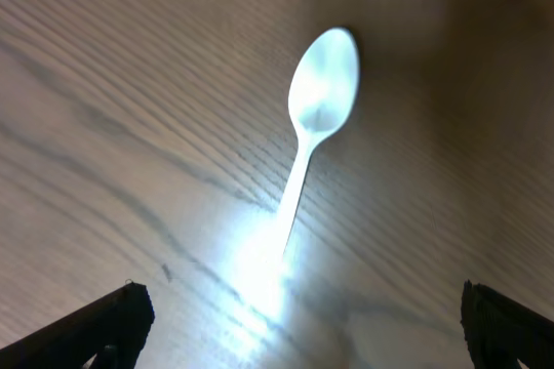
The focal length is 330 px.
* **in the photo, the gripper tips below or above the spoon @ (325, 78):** below
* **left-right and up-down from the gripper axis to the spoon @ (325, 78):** right 1 cm / up 4 cm
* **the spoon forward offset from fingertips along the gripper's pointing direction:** 13 cm
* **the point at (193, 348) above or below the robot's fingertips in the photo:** below
